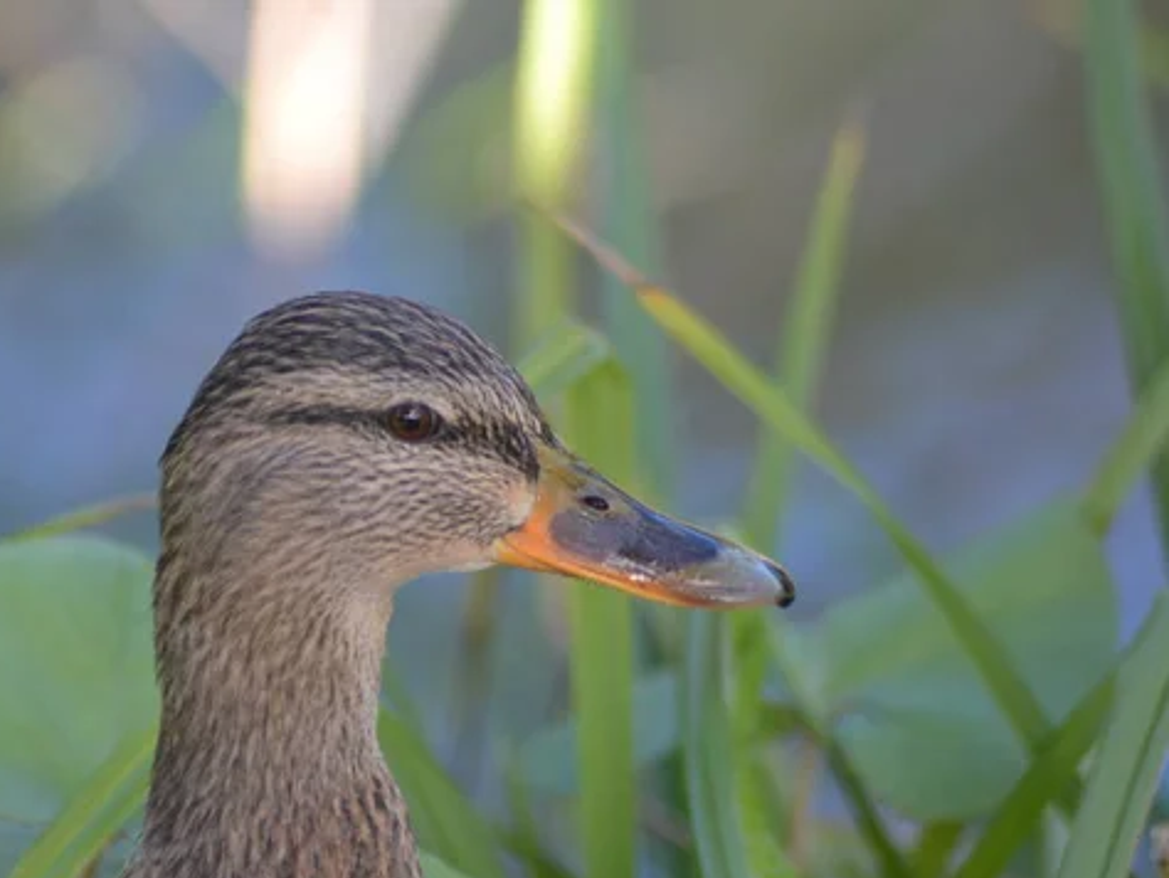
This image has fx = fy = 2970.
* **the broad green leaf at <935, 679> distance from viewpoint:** 607 mm
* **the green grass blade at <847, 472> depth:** 561 mm
